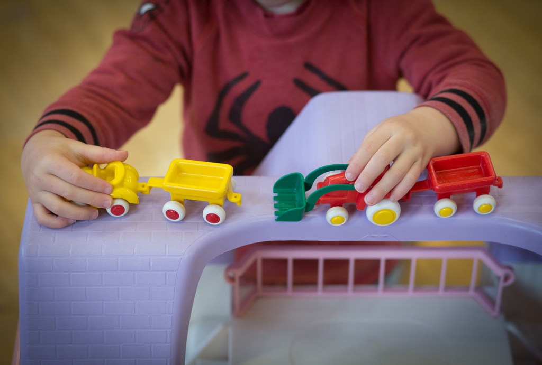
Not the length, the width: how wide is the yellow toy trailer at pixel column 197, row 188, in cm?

About 4.9 centimeters.

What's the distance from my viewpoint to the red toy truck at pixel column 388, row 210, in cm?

About 62.6 centimeters.

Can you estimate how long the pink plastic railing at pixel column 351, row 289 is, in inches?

About 11.4 inches.

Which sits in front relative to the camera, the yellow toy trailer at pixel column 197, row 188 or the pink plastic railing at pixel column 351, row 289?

The yellow toy trailer.

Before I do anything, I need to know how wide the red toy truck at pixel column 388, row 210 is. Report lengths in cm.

About 4.3 centimeters.

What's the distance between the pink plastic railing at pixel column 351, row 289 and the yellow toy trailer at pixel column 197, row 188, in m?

About 0.246 meters.

